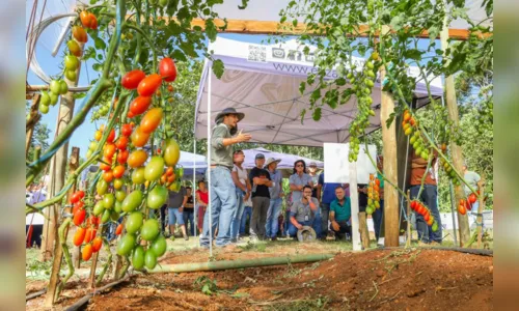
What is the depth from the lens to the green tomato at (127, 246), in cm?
64.4
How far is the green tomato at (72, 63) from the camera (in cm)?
73.2
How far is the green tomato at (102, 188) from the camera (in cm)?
94.2
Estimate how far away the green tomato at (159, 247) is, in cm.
61.2
